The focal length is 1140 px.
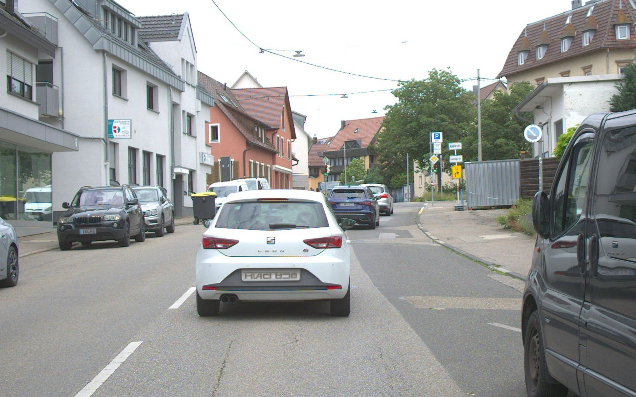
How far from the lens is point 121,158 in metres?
47.4

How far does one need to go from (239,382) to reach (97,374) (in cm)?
132

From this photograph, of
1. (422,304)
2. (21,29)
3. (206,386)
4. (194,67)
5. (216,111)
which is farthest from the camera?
(216,111)

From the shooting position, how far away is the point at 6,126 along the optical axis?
30843 millimetres

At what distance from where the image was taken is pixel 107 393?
832cm

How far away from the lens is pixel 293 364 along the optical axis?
9577 mm

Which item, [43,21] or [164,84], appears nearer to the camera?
[43,21]

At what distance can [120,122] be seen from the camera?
46565 millimetres

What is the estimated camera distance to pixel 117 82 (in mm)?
46734

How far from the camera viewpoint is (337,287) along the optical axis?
11975 millimetres

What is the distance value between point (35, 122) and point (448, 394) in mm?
27133

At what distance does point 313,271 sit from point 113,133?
35.3 metres

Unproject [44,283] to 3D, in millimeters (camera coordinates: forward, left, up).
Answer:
(19266, 4624, -1423)

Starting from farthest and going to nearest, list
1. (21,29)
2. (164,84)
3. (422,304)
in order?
(164,84), (21,29), (422,304)

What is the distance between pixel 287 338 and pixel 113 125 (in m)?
36.1

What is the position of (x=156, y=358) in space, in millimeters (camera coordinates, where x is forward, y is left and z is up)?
(9987, 1417, -1393)

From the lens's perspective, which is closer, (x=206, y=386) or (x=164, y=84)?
(x=206, y=386)

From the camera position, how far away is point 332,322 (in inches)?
494

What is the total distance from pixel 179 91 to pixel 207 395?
49.5 metres

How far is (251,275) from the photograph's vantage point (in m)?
11.9

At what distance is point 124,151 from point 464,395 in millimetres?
41096

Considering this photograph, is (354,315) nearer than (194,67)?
Yes

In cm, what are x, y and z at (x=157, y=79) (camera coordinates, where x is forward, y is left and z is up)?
(5303, 746, 552)
